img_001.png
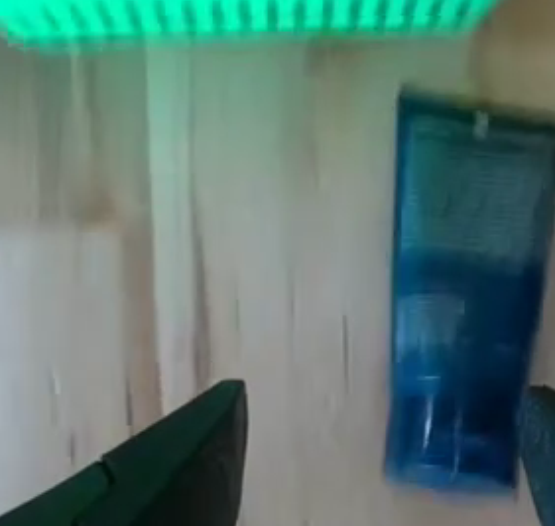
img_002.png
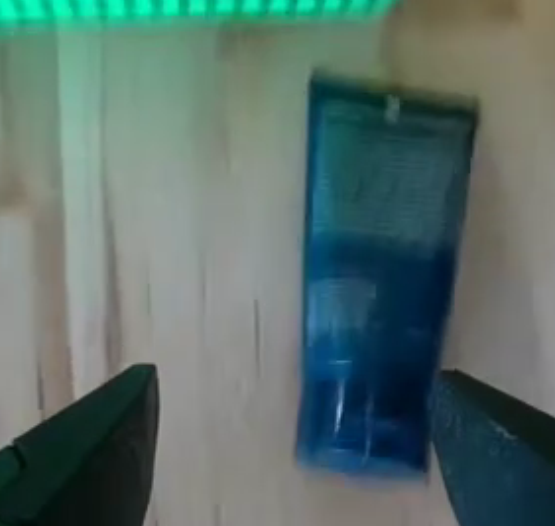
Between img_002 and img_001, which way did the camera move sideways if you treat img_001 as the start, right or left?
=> right
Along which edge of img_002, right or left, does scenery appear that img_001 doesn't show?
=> right
